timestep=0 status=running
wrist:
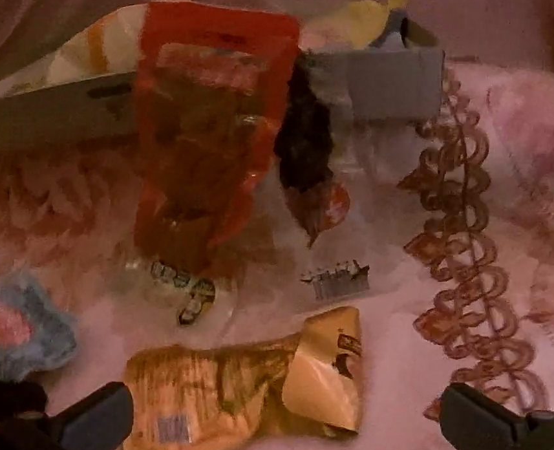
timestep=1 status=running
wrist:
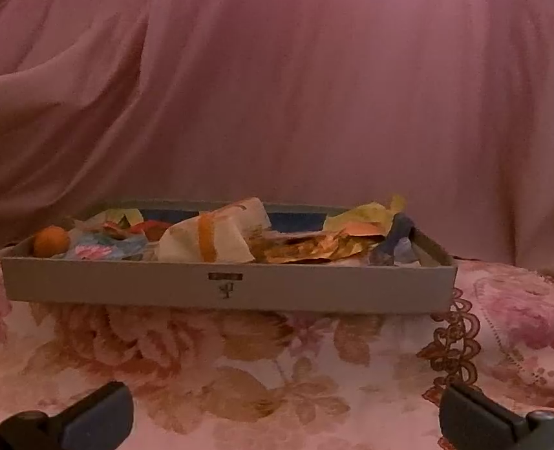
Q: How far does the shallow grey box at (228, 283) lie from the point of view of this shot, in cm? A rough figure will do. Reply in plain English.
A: 32 cm from the camera.
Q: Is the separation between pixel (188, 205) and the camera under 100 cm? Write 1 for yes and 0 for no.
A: 1
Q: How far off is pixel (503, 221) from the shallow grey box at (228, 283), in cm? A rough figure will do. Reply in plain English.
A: Roughly 52 cm in a straight line.
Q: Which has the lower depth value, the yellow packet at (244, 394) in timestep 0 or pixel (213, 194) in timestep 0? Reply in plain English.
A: Closer: the yellow packet at (244, 394) in timestep 0
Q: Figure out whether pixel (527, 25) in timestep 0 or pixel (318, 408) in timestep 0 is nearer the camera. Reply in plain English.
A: Looks like pixel (318, 408) in timestep 0.
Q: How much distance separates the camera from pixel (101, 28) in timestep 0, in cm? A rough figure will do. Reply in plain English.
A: Its depth is about 23 cm.
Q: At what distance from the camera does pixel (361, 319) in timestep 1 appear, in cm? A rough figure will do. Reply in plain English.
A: That's 35 cm.
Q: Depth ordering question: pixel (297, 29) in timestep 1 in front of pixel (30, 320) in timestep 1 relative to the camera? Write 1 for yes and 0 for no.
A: 0
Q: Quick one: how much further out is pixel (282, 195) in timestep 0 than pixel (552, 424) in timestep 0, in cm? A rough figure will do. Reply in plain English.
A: Around 14 cm, I think.
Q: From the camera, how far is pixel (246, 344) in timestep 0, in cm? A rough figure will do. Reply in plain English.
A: I'd estimate 20 cm.
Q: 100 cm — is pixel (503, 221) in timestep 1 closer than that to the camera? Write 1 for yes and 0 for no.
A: 1
